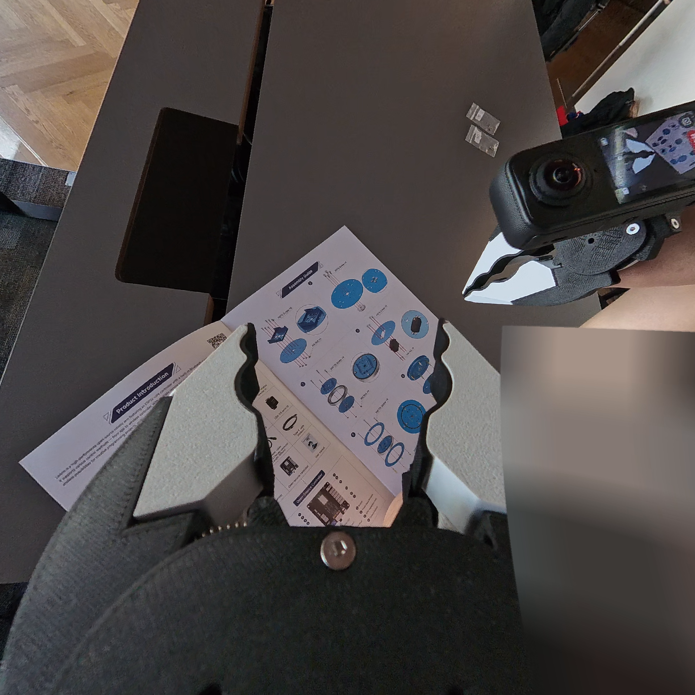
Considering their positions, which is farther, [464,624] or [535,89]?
[535,89]

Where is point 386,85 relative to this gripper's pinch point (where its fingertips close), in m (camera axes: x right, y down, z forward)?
(0.067, -0.436, 0.348)

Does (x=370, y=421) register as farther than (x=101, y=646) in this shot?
Yes

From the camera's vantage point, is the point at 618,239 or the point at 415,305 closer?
the point at 618,239

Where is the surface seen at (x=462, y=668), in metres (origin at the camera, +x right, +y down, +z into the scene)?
(0.015, 0.042, 0.039)

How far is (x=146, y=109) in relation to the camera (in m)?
0.374

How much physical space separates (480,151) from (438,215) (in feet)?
0.598

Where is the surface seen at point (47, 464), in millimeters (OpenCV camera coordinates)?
(-259, 101, 252)

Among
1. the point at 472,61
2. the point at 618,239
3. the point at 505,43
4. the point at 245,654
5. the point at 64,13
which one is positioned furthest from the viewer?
the point at 64,13

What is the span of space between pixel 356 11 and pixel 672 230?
69.1 centimetres

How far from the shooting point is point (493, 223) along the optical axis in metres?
0.479

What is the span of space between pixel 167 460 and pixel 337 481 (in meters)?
0.260

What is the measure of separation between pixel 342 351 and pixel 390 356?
0.200ft

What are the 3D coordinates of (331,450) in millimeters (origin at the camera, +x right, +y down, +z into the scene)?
(-18, 110, 312)

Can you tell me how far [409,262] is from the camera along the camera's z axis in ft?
1.364

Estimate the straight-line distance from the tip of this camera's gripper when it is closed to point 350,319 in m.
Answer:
0.216

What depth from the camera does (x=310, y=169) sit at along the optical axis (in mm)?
414

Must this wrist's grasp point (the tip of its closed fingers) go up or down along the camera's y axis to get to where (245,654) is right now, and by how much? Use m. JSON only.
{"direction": "down", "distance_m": 0.056}

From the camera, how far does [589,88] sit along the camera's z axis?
2.824 meters

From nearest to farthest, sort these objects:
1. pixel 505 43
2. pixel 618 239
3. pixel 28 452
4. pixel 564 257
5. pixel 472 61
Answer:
pixel 618 239 → pixel 564 257 → pixel 28 452 → pixel 472 61 → pixel 505 43

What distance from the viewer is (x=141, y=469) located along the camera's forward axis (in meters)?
0.068

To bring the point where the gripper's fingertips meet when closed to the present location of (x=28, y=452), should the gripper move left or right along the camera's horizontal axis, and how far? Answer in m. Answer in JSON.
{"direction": "left", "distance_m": 0.278}

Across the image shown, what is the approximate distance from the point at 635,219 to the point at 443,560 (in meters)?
0.182

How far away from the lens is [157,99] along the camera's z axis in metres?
0.381

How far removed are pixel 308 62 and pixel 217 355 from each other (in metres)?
0.587

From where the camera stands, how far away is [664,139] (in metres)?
0.126

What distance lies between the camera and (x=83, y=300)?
0.976 ft
